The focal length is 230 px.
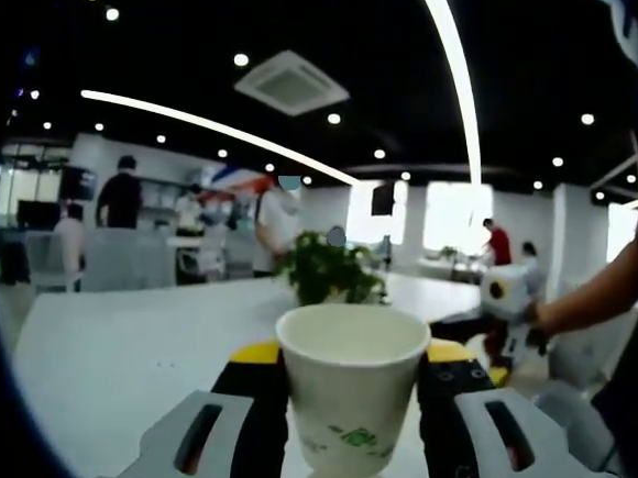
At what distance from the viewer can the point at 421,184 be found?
536.3 centimetres

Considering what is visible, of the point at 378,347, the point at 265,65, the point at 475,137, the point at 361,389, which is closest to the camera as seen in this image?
the point at 361,389

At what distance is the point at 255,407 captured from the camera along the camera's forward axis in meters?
0.063

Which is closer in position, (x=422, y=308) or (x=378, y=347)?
(x=378, y=347)

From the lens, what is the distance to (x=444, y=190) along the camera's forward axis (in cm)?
498.2

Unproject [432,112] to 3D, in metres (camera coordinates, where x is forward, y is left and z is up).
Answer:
(2.686, -1.556, 1.814)

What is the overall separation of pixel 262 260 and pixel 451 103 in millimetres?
2931

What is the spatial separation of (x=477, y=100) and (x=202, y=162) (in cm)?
539.1

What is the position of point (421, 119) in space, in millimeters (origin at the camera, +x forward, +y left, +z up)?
(2931, -1484, 1810)

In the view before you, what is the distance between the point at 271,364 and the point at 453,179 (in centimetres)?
595.7

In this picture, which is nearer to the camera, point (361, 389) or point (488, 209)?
point (361, 389)

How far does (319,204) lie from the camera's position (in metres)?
6.953

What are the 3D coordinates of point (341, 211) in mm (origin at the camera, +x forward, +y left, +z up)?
(6551, -630, 772)

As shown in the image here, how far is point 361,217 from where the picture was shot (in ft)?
20.760

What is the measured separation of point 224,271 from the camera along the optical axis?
2119 millimetres

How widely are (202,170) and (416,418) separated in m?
5.658

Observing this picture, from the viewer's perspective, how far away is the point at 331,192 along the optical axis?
6755 mm

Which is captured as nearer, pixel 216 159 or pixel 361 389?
pixel 361 389

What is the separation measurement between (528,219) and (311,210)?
19.452ft

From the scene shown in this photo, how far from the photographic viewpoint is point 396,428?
0.267 ft

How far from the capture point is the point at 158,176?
12.981 feet

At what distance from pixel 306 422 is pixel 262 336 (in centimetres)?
59.9

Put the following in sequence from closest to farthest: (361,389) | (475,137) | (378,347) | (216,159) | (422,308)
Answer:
(361,389), (378,347), (422,308), (475,137), (216,159)
